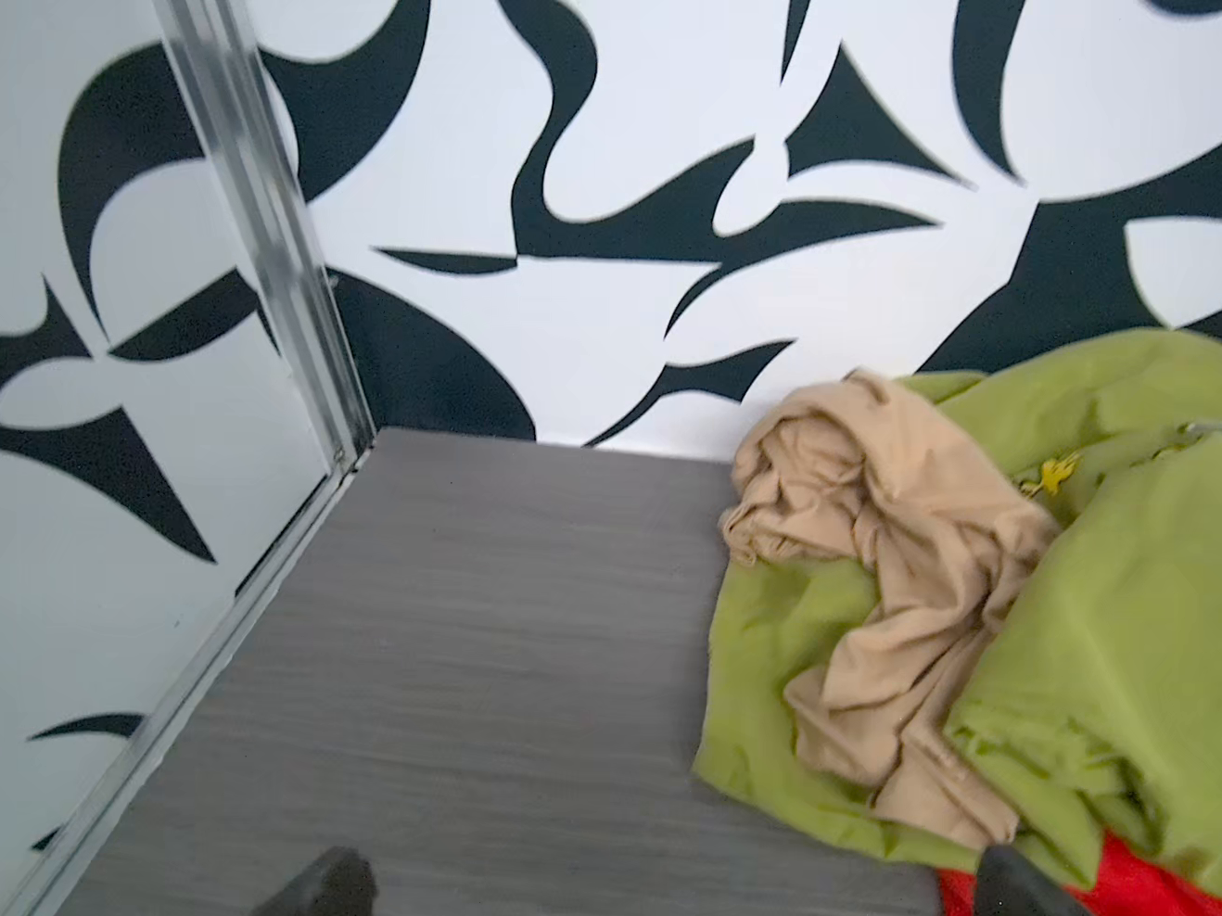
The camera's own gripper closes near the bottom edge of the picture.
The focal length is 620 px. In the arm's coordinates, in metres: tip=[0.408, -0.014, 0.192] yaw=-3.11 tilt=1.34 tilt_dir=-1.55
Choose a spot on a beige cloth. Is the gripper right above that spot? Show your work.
Beige cloth: pixel (865, 477)
Spot straight below the gripper: below the image
Error right in the image ≈ 0.124 m
Error up in the image ≈ 0.251 m
Image right, in the arm's axes = (cos(yaw), sin(yaw)) = (cos(-3.11), sin(-3.11)) = (-1.000, -0.032)
Image up, in the arm's axes = (-sin(yaw), cos(yaw)) = (0.032, -1.000)
Move = error right · image right + error up · image up = 0.124 · (-1.000, -0.032) + 0.251 · (0.032, -1.000) = (-0.116, -0.255) m
Target = tip + move = (0.408, -0.014) + (-0.116, -0.255) = (0.292, -0.269) m
Distance to move = √((-0.116)² + (-0.255)²) = 0.280 m
Lined up (within 0.02 m)? 0.280 ≥ 0.02, so no
